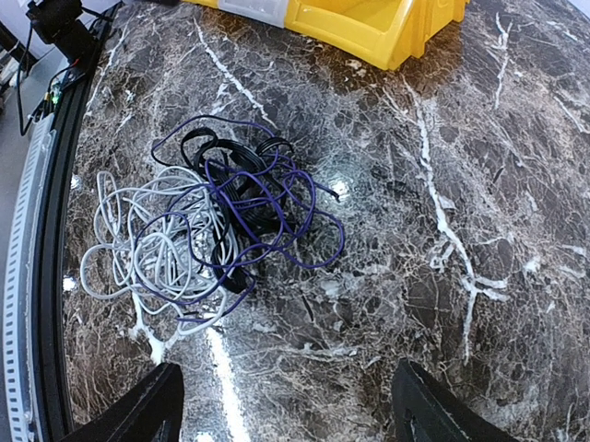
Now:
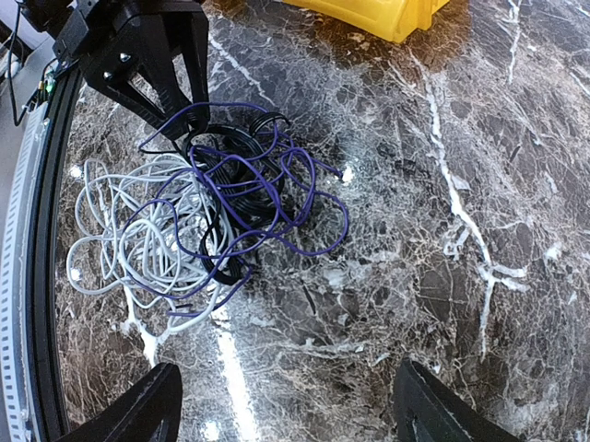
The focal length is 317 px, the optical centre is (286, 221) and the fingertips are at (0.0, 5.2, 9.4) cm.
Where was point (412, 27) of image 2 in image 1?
[406, 54]
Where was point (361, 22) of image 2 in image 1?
[358, 51]
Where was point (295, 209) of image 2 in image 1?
[295, 225]
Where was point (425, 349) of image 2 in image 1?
[413, 353]
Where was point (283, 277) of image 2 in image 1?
[284, 287]
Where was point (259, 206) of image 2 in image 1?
[266, 219]
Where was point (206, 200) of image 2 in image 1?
[215, 217]
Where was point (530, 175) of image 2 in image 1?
[512, 195]
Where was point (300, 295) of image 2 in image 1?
[300, 303]
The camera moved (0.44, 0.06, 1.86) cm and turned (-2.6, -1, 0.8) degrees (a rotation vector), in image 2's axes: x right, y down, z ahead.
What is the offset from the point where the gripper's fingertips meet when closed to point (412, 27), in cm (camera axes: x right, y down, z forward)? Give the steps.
In image 1: (406, 54)
Lens distortion: too large to triangulate
Estimated depth: about 20.8 cm
Right of the camera: about 10.2 cm
Down from the camera: about -15.7 cm
Offset = (right, down, depth) - fingertips = (10.2, -15.7, 20.8) - (0.0, 5.2, 9.4) = (10.2, -20.9, 11.4) cm
Is that point where the fingertips would close? no
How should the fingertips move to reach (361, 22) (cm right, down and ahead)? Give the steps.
In image 1: (358, 51)
Lens distortion: too large to triangulate
Estimated depth: about 19.9 cm
Right of the camera: about 5.6 cm
Down from the camera: about -14.8 cm
Offset = (right, down, depth) - fingertips = (5.6, -14.8, 19.9) - (0.0, 5.2, 9.4) = (5.6, -20.0, 10.5) cm
Is that point where the fingertips would close? no
